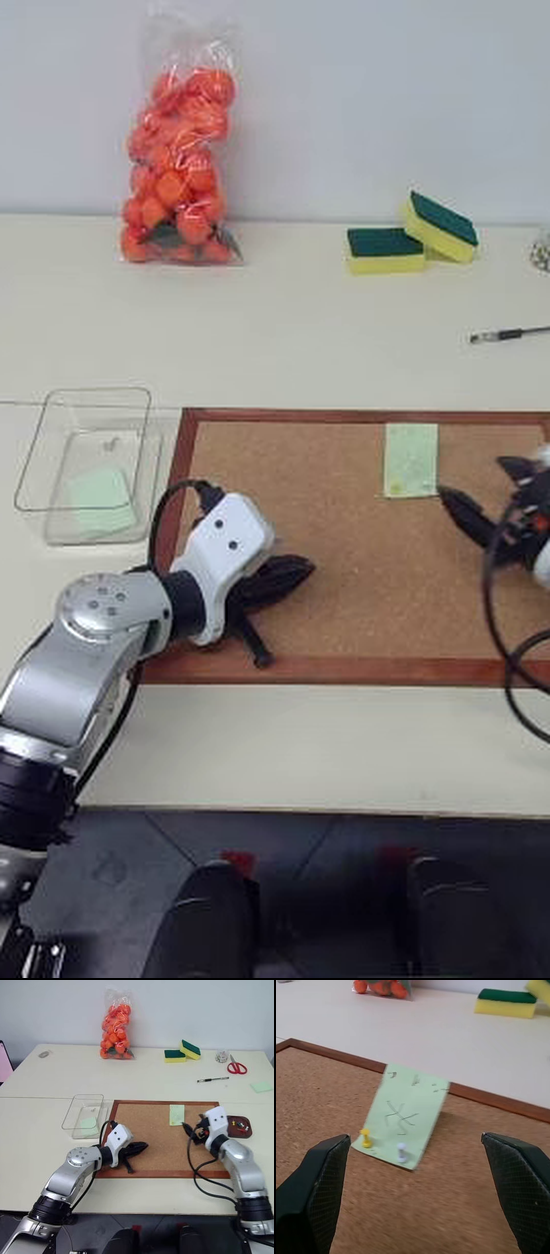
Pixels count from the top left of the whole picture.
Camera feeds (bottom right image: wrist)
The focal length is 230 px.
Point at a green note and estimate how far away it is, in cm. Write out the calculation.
Position in the image: (405, 1118)
Edge pixels: (383, 1160), (419, 1072)
Apparent span = √((419 - 383)² + (1160 - 1072)²) = 95 px
Real span ≈ 7.1 cm
Distance from the camera = focal length × real span / apparent span = 230 × 7.1 / 95 = 17.2 cm
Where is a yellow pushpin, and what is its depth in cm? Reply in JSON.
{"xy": [365, 1138], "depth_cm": 16.4}
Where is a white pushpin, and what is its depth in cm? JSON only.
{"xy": [402, 1151], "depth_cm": 16.1}
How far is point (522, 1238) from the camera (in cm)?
7.2
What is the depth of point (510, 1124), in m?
0.18
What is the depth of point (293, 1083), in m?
0.24
